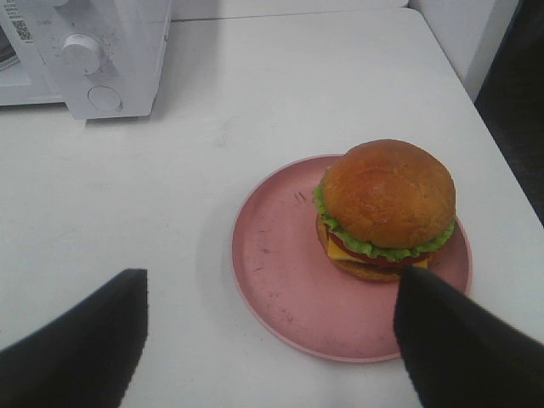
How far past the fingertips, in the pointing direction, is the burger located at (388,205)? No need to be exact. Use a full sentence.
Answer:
The along-axis distance from the fingertips to the burger located at (388,205) works out to 7 inches.
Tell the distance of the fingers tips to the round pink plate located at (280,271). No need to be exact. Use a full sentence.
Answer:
The round pink plate located at (280,271) sits 10 inches from the gripper's fingertips.
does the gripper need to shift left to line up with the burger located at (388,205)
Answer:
Nope
